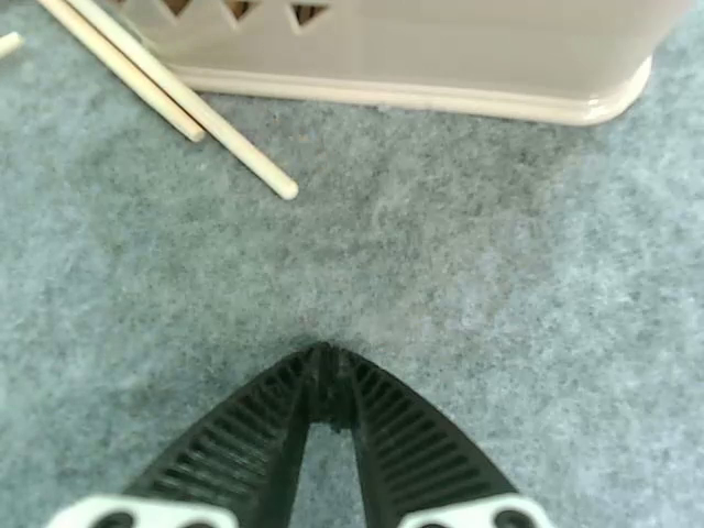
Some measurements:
[request] Does pixel (x=103, y=193) sit beyond the 8.3 centimeters mark from the camera?
A. Yes B. No
[reply] A.
[request] Say the depth of pixel (x=446, y=190).
A. 15.4 centimeters B. 33.6 centimeters
[reply] A.
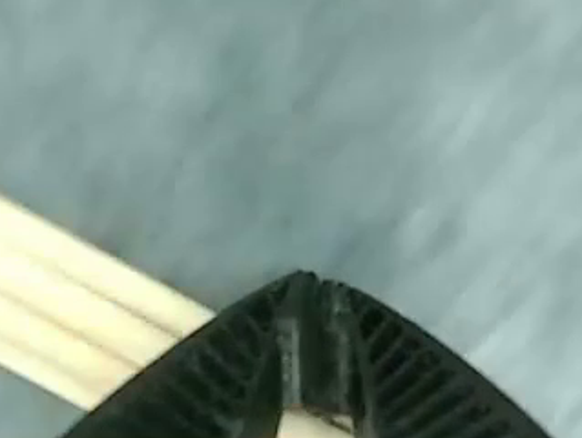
[request] Does pixel (x=212, y=289) sit beyond the 30 centimeters mark from the camera?
A. No B. Yes
[reply] A.
[request] Say the depth of pixel (x=55, y=66).
A. 29.0 centimeters B. 14.0 centimeters
[reply] B.
